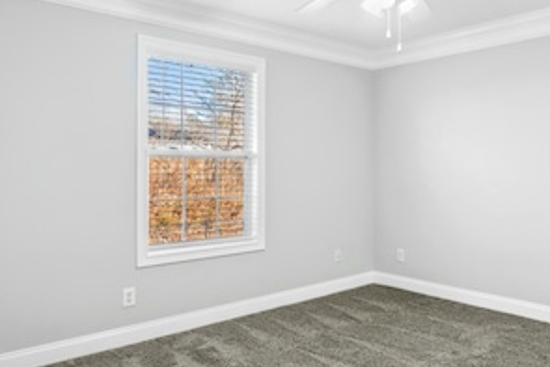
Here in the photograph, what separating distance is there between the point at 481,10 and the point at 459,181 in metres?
1.55

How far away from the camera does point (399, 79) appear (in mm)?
5147

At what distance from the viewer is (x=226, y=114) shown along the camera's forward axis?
15.2 ft

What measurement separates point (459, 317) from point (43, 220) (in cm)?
307

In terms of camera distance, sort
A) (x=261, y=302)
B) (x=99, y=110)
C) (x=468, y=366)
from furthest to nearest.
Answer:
(x=261, y=302) → (x=99, y=110) → (x=468, y=366)

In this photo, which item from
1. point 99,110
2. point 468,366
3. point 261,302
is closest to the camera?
point 468,366

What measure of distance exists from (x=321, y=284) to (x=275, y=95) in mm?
1821

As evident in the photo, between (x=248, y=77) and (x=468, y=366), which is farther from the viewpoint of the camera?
(x=248, y=77)

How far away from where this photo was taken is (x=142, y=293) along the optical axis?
4.13 m

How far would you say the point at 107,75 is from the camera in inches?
156

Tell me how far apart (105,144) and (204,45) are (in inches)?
43.2

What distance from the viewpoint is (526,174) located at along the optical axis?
3992mm

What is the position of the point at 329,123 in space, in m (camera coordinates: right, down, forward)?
(0.56, -0.59, 5.13)

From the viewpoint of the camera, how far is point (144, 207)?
4.13m

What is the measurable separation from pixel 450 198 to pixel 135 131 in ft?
8.84

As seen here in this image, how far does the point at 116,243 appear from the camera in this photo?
13.2 feet

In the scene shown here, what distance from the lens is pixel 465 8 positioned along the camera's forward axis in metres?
3.77

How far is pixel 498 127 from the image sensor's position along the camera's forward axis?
4.20 metres

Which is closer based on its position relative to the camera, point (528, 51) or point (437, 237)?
point (528, 51)

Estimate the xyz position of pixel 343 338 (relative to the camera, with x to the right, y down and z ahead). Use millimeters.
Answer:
(528, 1125, 3831)

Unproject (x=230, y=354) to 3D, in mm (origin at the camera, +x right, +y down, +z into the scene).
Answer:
(-251, 1132, 3669)

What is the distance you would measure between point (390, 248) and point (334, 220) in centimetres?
67
